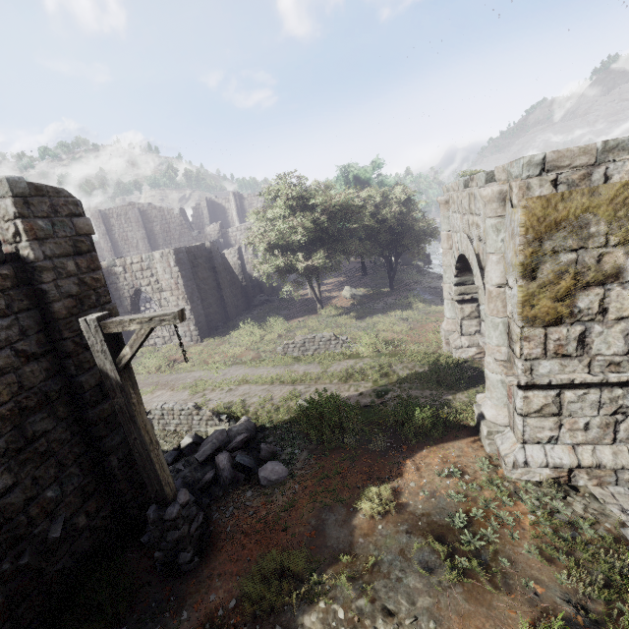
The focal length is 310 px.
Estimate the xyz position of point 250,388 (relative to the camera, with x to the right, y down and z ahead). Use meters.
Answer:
(-2.47, 2.85, 12.07)

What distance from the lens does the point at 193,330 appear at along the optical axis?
1922 centimetres

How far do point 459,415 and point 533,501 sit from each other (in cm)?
282

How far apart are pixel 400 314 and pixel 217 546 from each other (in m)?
14.8

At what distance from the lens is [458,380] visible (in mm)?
10180

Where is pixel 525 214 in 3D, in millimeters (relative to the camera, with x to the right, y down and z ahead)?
(3362, -1591, 5016)

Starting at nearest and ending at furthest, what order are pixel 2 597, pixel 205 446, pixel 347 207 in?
pixel 2 597 → pixel 205 446 → pixel 347 207

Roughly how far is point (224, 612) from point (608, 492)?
702 cm

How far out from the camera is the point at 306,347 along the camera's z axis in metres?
14.4

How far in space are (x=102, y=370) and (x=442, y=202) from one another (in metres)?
10.9

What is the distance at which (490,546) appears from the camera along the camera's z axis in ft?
16.3

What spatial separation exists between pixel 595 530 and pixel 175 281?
62.9 feet

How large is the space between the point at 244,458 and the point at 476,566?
5330 mm

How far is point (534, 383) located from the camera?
5652 millimetres

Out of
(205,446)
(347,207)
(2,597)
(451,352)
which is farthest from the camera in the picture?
(347,207)

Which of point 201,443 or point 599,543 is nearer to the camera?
point 599,543

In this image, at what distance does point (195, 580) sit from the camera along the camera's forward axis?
543 cm

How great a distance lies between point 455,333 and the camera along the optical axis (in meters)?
12.0

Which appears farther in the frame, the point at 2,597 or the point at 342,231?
the point at 342,231

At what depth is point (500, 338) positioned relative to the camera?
6.36 metres

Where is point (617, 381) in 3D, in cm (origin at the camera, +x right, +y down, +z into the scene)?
(515, 114, 534)

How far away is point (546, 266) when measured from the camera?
5.11 metres

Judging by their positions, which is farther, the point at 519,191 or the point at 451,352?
the point at 451,352
